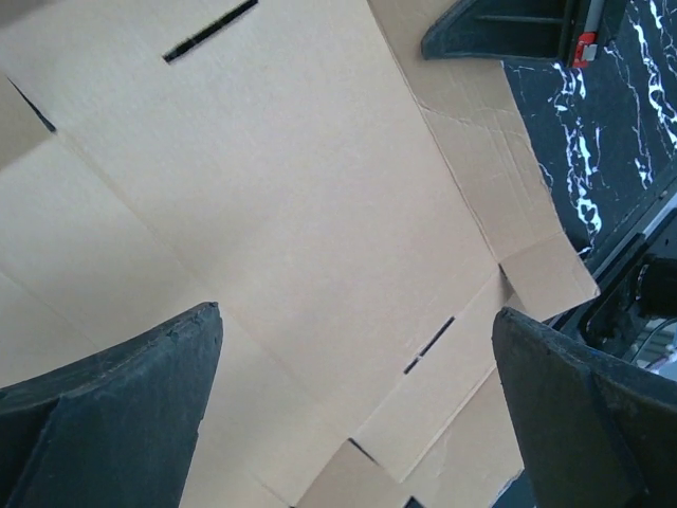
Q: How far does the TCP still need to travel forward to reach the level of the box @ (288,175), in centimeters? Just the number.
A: 14.3
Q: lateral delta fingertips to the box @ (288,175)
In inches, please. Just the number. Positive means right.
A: -1.8
